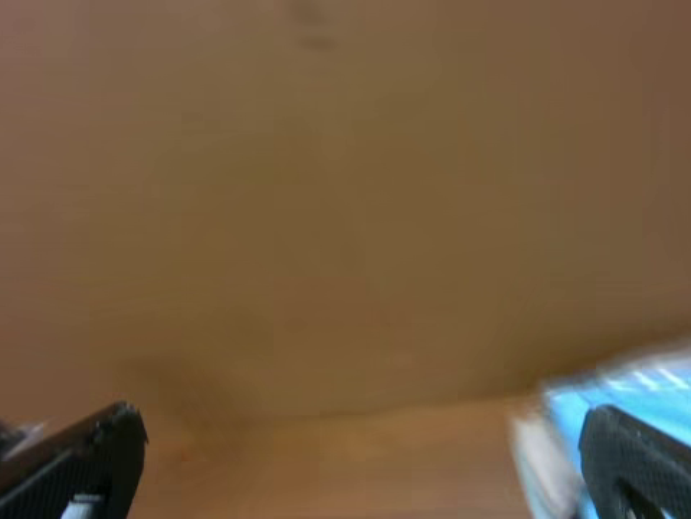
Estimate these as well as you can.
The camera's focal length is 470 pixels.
Operator: Pixel (668, 202) to pixel (303, 129), how far?
(A) 357 mm
(B) 213 mm
(C) 127 mm
(D) 76 mm
Robot: (A)
Operator: Pixel (457, 315) to pixel (115, 110), how far?
(A) 204 mm
(B) 429 mm
(C) 97 mm
Robot: (B)
Operator: Pixel (411, 100) to pixel (177, 303), how far?
(A) 205 mm
(B) 53 mm
(C) 401 mm
(D) 104 mm
Robot: (C)
Operator: I'm trying to figure out how much farther back pixel (255, 456) is than pixel (457, 315). Any idea?
(A) 80 mm
(B) 166 mm
(C) 344 mm
(D) 715 mm
Robot: (B)
Operator: Pixel (303, 129) is how far from the camera?
(A) 2051 mm
(B) 436 mm
(C) 1224 mm
(D) 731 mm
Robot: (B)
Operator: Estimate depth: pixel (177, 303).
(A) 2287 mm
(B) 1190 mm
(C) 619 mm
Robot: (C)
Operator: Depth reading at pixel (411, 100)?
(A) 660 mm
(B) 404 mm
Robot: (B)
